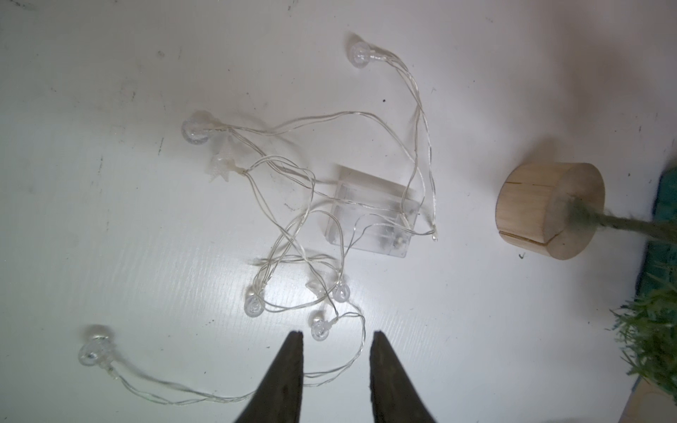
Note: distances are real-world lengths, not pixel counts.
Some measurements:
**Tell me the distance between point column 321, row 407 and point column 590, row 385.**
Roughly 502 millimeters

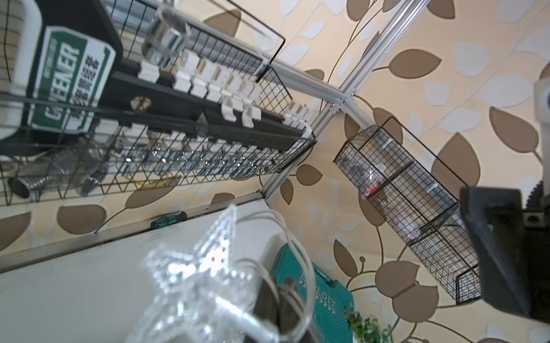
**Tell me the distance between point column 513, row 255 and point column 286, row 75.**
Roughly 391 millimeters

